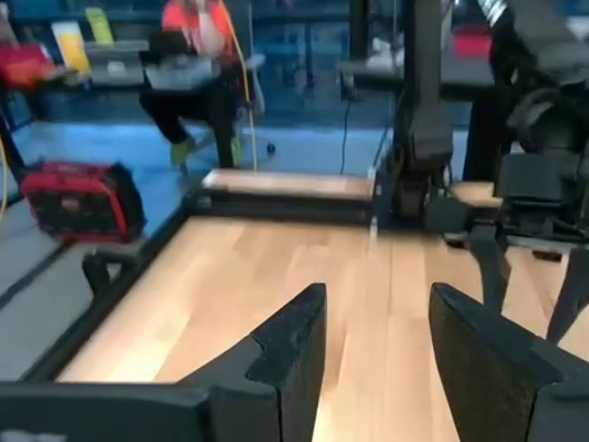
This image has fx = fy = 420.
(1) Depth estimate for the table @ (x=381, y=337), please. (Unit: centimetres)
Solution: around 45.6 centimetres
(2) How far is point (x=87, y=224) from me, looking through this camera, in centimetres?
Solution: around 218.8 centimetres
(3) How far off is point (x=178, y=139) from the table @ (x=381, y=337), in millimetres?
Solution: around 2578 millimetres
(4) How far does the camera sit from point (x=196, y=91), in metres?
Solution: around 1.837 metres
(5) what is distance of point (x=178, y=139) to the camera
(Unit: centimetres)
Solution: around 280.0 centimetres
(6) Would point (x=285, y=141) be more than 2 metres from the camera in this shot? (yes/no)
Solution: yes
